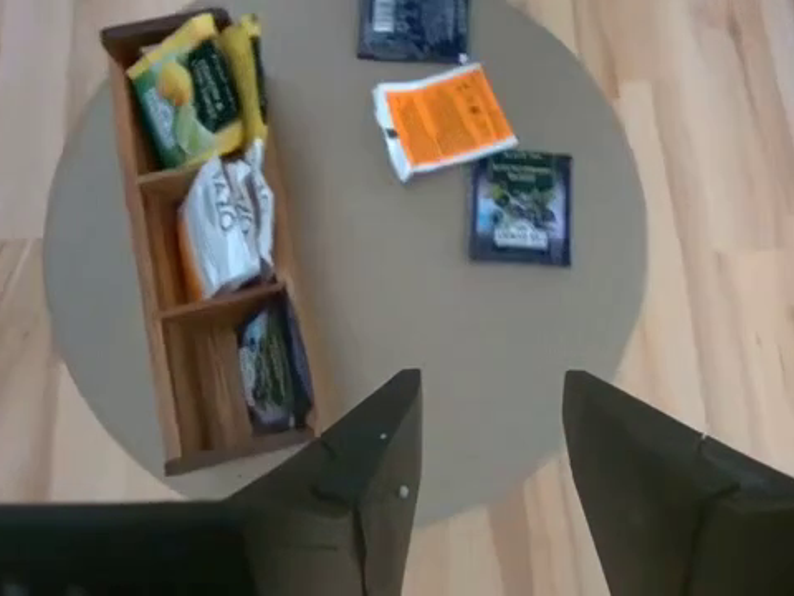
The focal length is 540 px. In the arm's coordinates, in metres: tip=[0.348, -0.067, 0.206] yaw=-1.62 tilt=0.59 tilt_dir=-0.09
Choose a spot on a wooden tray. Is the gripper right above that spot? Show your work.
Wooden tray: pixel (191, 328)
Going straight down, the gripper lands at: (458, 414)
Offset right in the picture ~ -0.151 m
Offset up in the picture ~ 0.047 m
Picture right, in the arm's axes = (cos(yaw), sin(yaw)) = (cos(-1.62), sin(-1.62)) = (-0.049, -0.999)
Picture up, in the arm's axes = (-sin(yaw), cos(yaw)) = (0.999, -0.049)
Move = offset right * picture right + offset up * picture up = -0.151 * (-0.049, -0.999) + 0.047 * (0.999, -0.049) = (0.054, 0.149) m
Goal = tip + move = (0.348, -0.067) + (0.054, 0.149) = (0.402, 0.082) m
Length of the move = sqrt(0.054**2 + 0.149**2) = 0.158 m
Lined up (within 0.02 m)? 0.158 >= 0.02, so no
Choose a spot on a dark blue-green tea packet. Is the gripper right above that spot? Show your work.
Dark blue-green tea packet: pixel (411, 30)
Going straight down, the gripper lands at: (458, 414)
Offset right in the picture ~ -0.032 m
Offset up in the picture ~ 0.255 m
Picture right, in the arm's axes = (cos(yaw), sin(yaw)) = (cos(-1.62), sin(-1.62)) = (-0.049, -0.999)
Picture up, in the arm's axes = (-sin(yaw), cos(yaw)) = (0.999, -0.049)
Move = offset right * picture right + offset up * picture up = -0.032 * (-0.049, -0.999) + 0.255 * (0.999, -0.049) = (0.256, 0.019) m
Goal = tip + move = (0.348, -0.067) + (0.256, 0.019) = (0.604, -0.048) m
Length of the move = sqrt(0.256**2 + 0.019**2) = 0.257 m
Lined up (within 0.02 m)? 0.257 >= 0.02, so no
